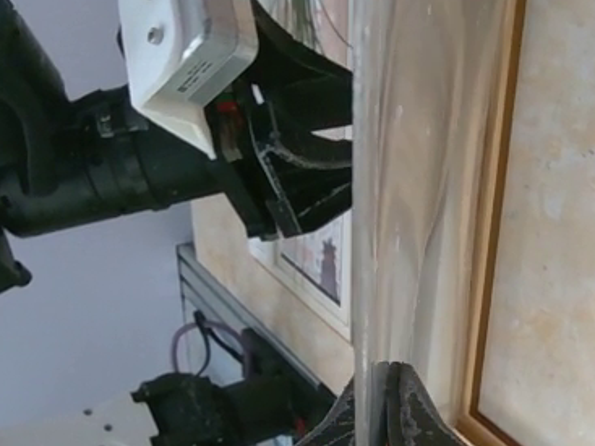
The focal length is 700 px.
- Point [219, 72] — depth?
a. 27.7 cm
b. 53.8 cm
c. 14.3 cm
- a.
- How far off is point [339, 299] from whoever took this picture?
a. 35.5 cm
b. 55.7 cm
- b.
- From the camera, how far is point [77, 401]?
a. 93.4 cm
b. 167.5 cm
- a.
